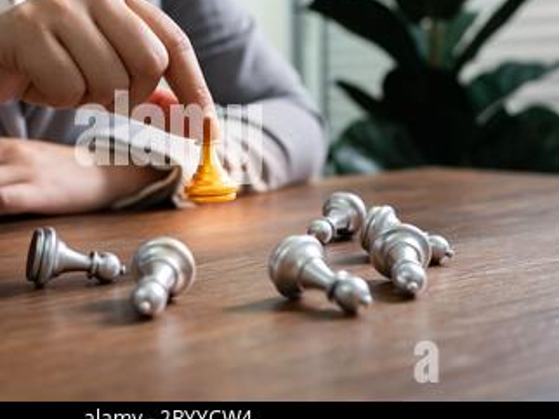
What's the straight distance from the silver chess pawn at (315,273) over to the green plant leaf at (368,23)? 97.8 centimeters
Which object has the greater depth, the silver chess pawn at (315,273) or the gold chess pawn at (210,174)? the gold chess pawn
Of the point at (162,105) and the point at (401,44), is the latter farther from the camera? Write 1 for yes and 0 for no. 1
I want to know how far the point at (105,65) is from the camera. 61.1 centimeters
Camera-to-green plant leaf at (368,23) range? 151.6 centimeters
